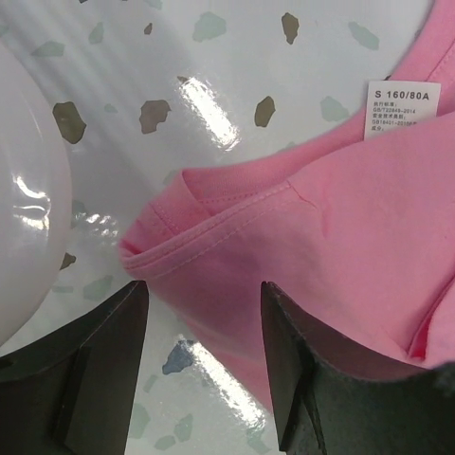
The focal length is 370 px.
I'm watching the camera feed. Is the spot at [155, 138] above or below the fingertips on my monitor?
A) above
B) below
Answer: A
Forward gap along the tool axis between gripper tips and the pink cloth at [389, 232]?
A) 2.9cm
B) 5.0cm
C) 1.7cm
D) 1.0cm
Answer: A
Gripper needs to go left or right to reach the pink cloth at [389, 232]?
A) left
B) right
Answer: B
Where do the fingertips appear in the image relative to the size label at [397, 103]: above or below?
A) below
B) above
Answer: A
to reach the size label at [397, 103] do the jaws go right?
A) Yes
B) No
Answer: A
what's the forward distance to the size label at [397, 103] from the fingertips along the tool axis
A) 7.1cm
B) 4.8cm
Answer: A
